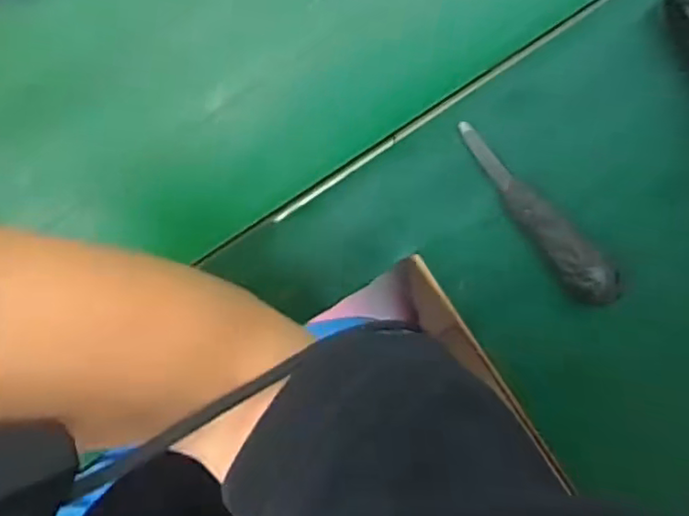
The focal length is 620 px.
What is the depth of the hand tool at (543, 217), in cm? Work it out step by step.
Edges: (458, 130), (620, 292)
Real size across the line of sight ≈ 10.4 cm
Size in the image = √((620 - 458)² + (292 - 130)²) = 229 px
Distance from the camera = focal length · real size / size in the image = 620 · 10.4 / 229 = 28.2 cm
